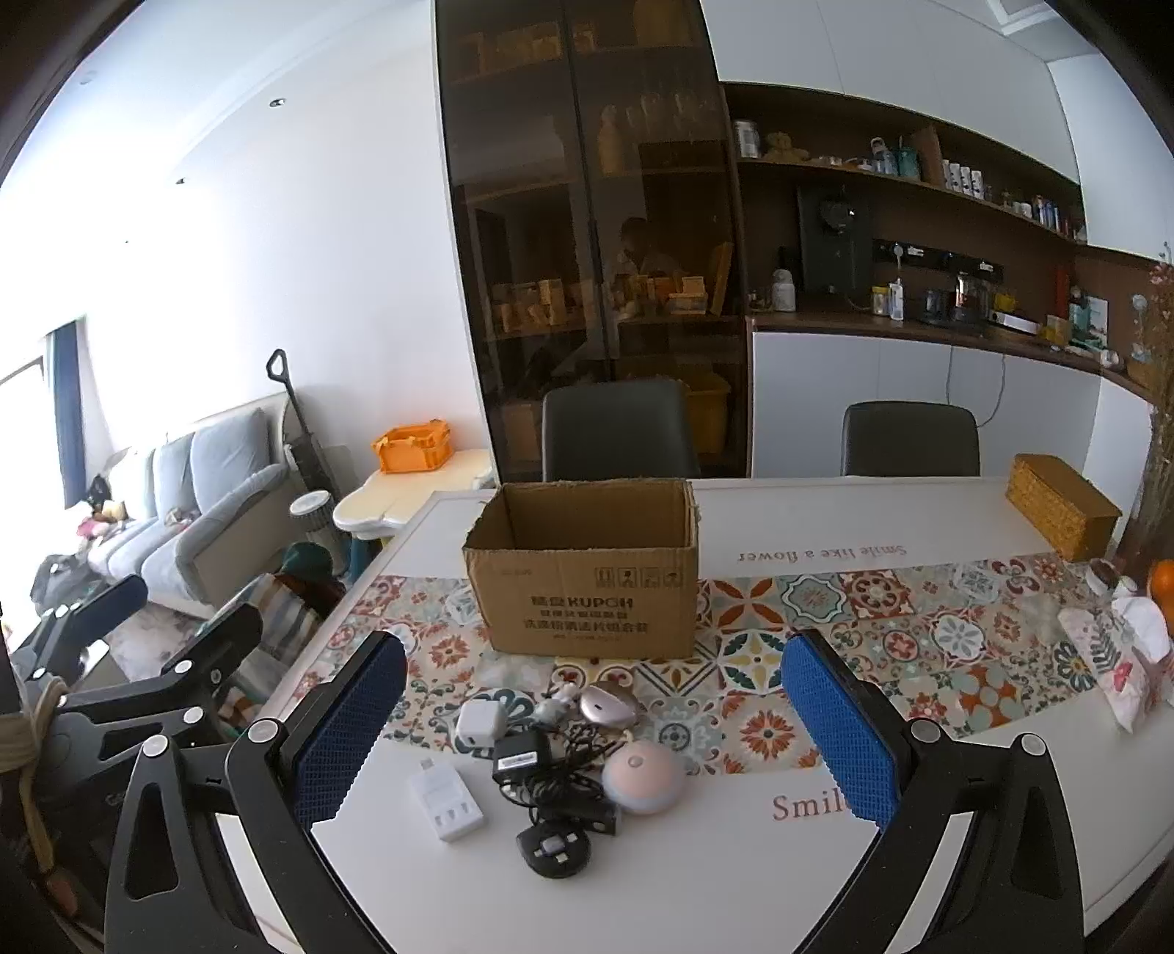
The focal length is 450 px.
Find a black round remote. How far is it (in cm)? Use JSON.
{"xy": [556, 849], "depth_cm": 27.7}
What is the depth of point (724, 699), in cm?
42.0
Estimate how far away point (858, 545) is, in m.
0.61
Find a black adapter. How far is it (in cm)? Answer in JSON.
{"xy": [519, 753], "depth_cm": 35.8}
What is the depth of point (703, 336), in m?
1.36
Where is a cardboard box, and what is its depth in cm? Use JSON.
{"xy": [588, 571], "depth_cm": 42.5}
